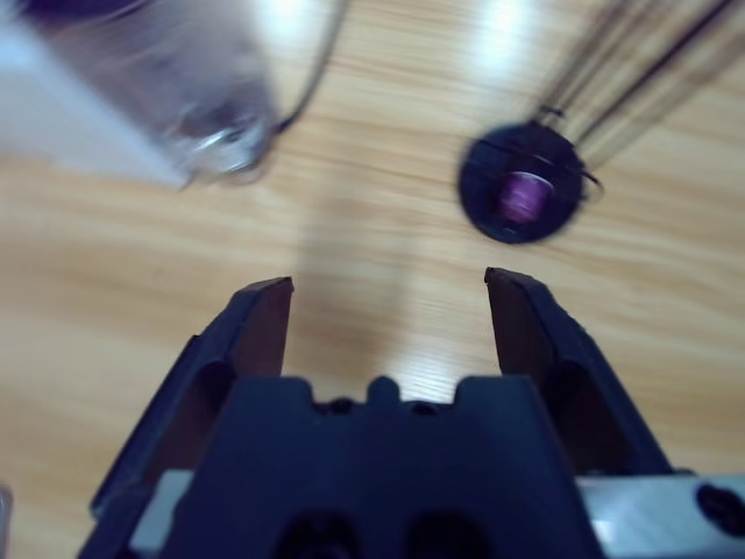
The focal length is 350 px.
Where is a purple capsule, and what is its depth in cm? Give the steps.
Location: (526, 191)
Edge pixels: (503, 190), (543, 205)
Size in pixels = √((543 - 503)² + (205 - 190)²) = 43 px
True size ≈ 3.1 cm
Distance from the camera = focal length × true size / size in pixels = 350 × 3.1 / 43 = 25.2 cm
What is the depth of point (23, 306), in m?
0.286
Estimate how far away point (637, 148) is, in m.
0.310
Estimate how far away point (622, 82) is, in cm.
31.8
